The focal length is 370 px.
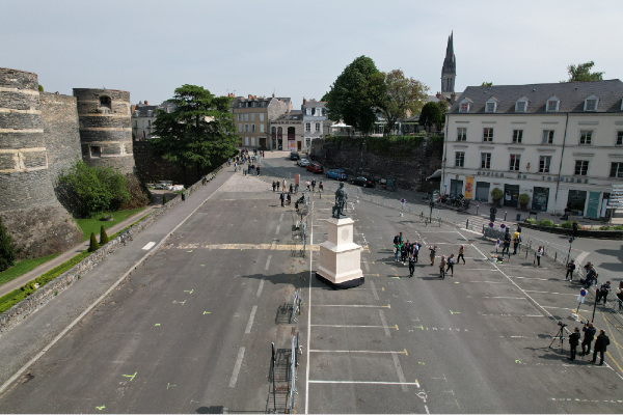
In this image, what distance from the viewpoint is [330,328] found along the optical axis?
49.3ft

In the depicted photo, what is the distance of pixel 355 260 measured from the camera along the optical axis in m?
18.8

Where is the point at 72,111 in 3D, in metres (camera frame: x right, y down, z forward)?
(-23.65, -9.49, 36.56)

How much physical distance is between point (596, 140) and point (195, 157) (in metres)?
43.0

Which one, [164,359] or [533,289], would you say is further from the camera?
[533,289]

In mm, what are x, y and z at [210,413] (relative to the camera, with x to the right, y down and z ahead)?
(-2879, 5862, 10523)

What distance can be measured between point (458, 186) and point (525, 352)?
31055 mm

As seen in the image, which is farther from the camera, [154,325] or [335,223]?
[335,223]

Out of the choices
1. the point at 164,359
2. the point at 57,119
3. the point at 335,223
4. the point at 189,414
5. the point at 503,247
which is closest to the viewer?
the point at 189,414

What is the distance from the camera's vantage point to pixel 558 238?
2881 centimetres

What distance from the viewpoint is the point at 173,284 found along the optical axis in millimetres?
18578

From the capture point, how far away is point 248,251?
23.3 m

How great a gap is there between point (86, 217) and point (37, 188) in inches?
421

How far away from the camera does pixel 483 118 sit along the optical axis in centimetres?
3962

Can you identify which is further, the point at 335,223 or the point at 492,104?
the point at 492,104

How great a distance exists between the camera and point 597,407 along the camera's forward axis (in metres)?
11.1

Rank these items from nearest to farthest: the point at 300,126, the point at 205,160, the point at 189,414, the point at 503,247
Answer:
the point at 189,414
the point at 503,247
the point at 205,160
the point at 300,126

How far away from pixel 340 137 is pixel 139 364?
51.1 metres

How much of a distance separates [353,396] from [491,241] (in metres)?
19.7

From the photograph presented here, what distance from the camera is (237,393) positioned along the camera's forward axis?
1131cm

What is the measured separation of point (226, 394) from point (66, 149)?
3455cm

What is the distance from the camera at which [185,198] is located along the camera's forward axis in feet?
114

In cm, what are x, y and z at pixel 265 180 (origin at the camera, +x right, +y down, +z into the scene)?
(-563, -336, 4512)
